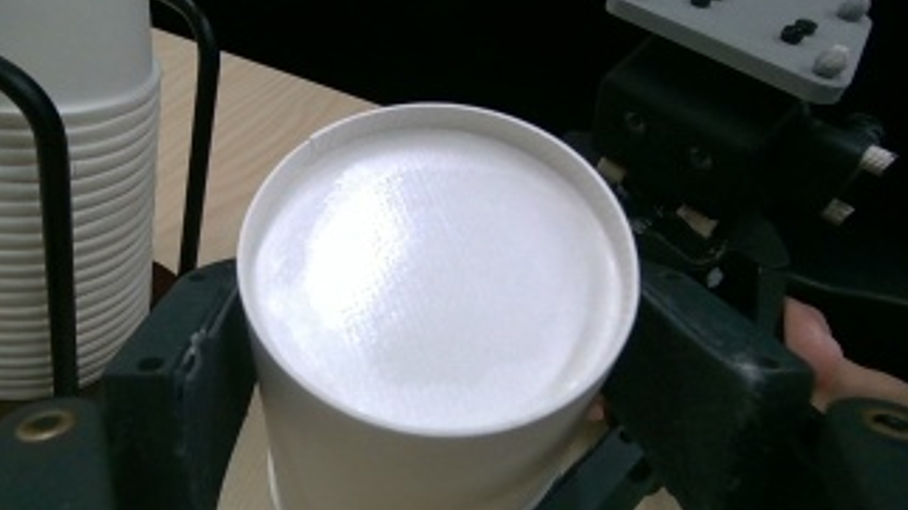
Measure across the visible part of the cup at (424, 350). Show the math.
Physical size ≈ 4.4 cm
Edges: (255, 350), (618, 350)
Apparent size = 618 − 255 = 363 px
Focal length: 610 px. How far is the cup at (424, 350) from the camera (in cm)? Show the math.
Distance from the camera = focal length × physical size / apparent size = 610 × 4.4 / 363 = 7.4 cm
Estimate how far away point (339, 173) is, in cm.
8.8
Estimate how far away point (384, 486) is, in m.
0.079
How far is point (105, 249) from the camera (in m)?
0.178
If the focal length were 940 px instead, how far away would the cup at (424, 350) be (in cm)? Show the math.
Distance from the camera = focal length × physical size / apparent size = 940 × 4.4 / 363 = 11.4 cm
